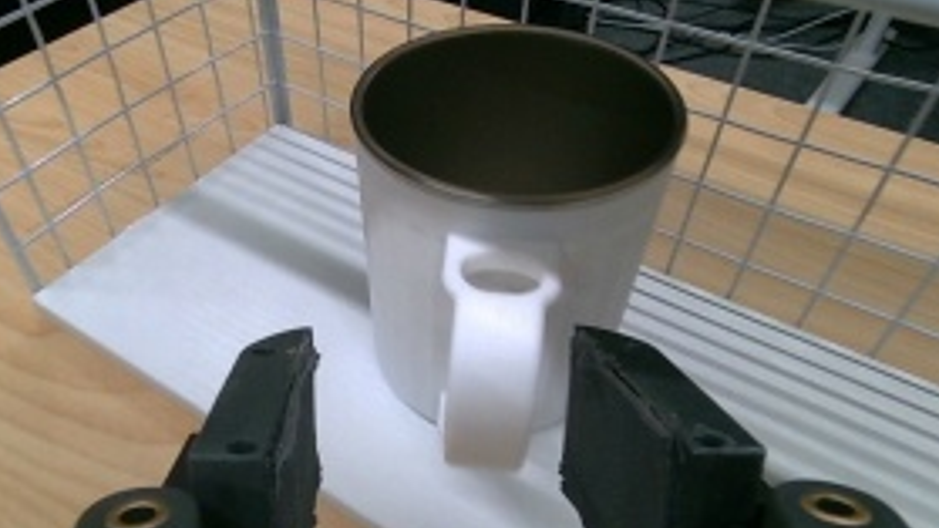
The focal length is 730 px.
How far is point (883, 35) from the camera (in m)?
1.681
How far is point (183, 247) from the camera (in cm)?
31.3
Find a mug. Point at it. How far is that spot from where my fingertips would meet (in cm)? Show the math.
Where the fingertips would meet: at (440, 375), depth ≈ 11.2 cm
Mug: at (519, 122), depth ≈ 24.2 cm
Forward = object depth − fingertip depth = 24.2 − 11.2 = 13.0 cm
Right of the fingertips ≈ 3.7 cm
Down from the fingertips ≈ -7.6 cm
Total distance = √(forward² + right² + down²) = √(13.0² + 3.7² + (-7.6)²) = 15.5 cm
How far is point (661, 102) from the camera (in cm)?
19.6
